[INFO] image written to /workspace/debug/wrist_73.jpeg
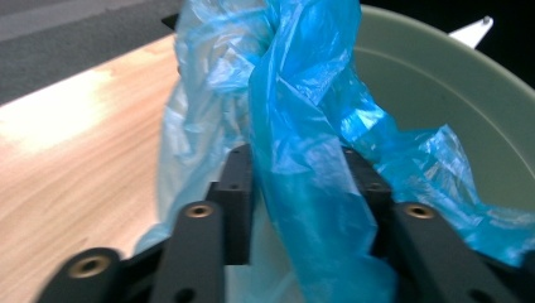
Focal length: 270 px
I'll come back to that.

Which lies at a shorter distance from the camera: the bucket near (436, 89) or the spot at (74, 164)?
The bucket near (436, 89), by the look of it.

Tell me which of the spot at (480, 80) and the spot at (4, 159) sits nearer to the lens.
The spot at (480, 80) is nearer the lens.

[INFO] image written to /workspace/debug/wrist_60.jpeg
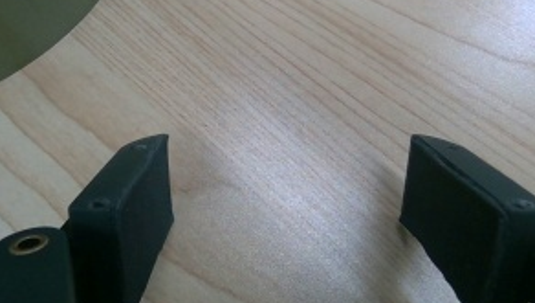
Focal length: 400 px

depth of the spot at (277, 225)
Roughly 11 centimeters.

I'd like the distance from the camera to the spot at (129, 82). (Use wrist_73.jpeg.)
The spot at (129, 82) sits about 37 centimeters away.

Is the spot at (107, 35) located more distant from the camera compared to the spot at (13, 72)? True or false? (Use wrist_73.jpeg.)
true

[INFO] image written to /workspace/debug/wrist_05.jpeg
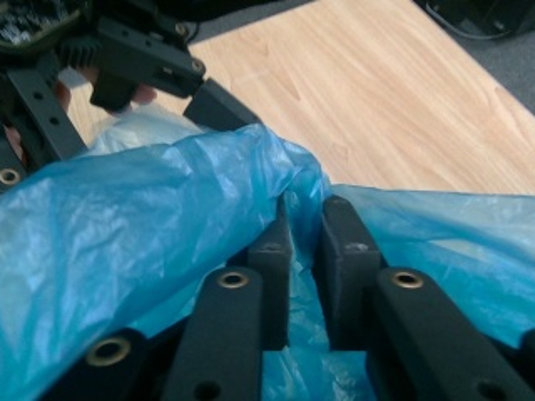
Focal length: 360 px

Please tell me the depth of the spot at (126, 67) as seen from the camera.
Approximately 16 centimeters.

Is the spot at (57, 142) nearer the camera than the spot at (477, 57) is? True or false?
true

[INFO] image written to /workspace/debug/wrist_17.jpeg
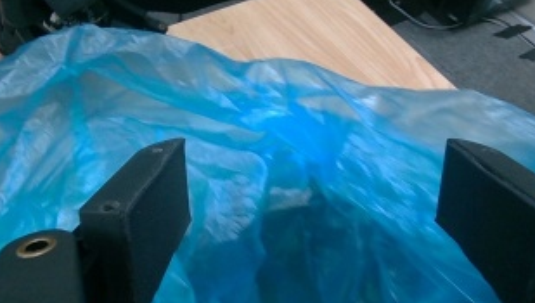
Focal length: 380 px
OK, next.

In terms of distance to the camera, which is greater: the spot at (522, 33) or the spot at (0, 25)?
The spot at (522, 33) lies farther out.

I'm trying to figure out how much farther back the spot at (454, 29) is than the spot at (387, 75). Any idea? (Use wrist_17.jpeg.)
It's 103 centimeters deeper.

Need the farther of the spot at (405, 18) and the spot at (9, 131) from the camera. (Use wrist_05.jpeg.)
The spot at (405, 18) is more distant.

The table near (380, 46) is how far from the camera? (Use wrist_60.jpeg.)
Roughly 13 centimeters from the viewpoint.

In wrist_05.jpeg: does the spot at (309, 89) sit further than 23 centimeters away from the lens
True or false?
true

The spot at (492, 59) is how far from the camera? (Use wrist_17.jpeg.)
Roughly 140 centimeters.

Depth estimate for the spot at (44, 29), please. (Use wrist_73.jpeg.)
131 centimeters, roughly.

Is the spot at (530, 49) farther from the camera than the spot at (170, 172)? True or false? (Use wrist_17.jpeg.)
true

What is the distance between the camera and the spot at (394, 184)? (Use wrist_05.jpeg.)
About 32 centimeters.

